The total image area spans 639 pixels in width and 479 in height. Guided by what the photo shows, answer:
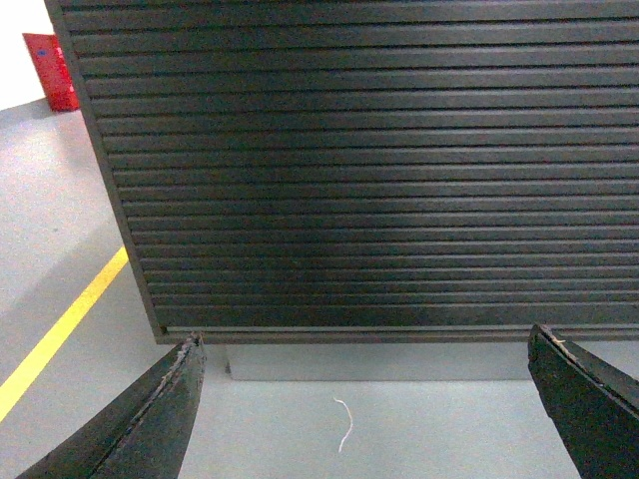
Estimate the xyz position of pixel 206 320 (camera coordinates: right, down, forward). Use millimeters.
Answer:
(-199, 120, 652)

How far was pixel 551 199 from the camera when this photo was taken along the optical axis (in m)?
0.535

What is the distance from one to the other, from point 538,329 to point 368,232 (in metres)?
0.462

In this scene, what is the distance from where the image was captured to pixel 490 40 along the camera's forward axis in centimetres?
44.0

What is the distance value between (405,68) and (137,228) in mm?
419

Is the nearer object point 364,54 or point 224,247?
point 364,54

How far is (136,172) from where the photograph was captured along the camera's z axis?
1.730 ft

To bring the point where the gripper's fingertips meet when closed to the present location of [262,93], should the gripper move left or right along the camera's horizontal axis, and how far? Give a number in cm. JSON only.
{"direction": "left", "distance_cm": 8.7}

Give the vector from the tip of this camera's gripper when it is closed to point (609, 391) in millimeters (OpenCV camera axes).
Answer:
(44, 4, -27)

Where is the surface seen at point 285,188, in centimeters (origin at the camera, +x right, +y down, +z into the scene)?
(-5.7, -7.9, 53.1)

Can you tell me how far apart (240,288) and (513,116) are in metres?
0.445

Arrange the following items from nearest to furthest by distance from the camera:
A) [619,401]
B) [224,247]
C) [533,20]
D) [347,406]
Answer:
[619,401], [533,20], [224,247], [347,406]

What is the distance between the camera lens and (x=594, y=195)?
53.3 cm

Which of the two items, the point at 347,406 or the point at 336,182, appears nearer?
the point at 336,182

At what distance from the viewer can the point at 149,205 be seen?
55.0 cm

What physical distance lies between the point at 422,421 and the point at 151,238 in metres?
0.544

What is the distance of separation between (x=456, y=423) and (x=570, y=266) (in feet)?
1.075

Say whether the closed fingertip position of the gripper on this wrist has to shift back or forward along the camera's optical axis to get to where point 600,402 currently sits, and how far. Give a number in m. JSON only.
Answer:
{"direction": "back", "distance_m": 0.025}

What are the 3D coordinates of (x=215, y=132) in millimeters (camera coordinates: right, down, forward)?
(-141, -145, 498)

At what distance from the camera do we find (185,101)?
0.481 metres

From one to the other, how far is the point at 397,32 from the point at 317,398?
0.613 m

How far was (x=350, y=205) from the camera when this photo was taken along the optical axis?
1.773 feet

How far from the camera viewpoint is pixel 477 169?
0.514 metres

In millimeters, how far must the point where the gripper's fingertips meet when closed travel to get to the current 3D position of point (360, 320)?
549

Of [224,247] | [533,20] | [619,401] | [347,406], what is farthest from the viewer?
[347,406]

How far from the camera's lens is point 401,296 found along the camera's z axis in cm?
61.6

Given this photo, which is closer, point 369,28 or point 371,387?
point 369,28
